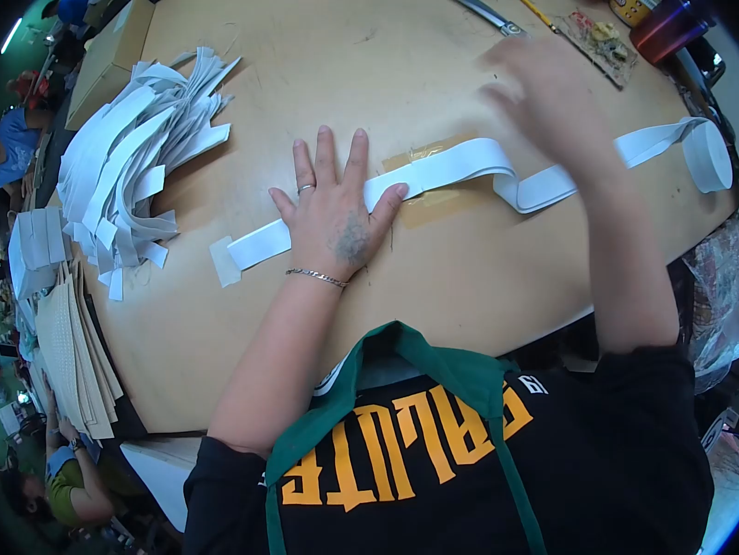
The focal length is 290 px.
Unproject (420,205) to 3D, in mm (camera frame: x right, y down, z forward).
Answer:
(48, -68, 262)

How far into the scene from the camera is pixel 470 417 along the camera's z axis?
179mm

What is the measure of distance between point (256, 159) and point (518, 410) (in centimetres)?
33.8

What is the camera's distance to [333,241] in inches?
9.30

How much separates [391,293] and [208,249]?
21.9cm

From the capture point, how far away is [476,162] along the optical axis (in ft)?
0.701

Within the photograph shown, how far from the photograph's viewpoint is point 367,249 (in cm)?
24.6

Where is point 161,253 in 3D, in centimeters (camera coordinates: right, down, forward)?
(-27.6, -3.3, 30.4)

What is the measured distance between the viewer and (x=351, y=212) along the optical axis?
24.3 cm

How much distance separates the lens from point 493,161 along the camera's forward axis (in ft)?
0.668

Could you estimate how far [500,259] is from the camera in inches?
10.20

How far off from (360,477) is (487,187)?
0.875 ft

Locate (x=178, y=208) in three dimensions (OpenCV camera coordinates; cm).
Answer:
(-24.3, -8.9, 29.5)

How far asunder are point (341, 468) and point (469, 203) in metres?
0.248

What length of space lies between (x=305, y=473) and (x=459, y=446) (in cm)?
10.7

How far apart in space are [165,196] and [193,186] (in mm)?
54

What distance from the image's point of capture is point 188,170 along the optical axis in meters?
0.286

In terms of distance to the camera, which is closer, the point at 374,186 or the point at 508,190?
the point at 508,190

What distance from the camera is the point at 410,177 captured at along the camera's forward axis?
25.4 cm

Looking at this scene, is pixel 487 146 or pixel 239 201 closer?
pixel 487 146
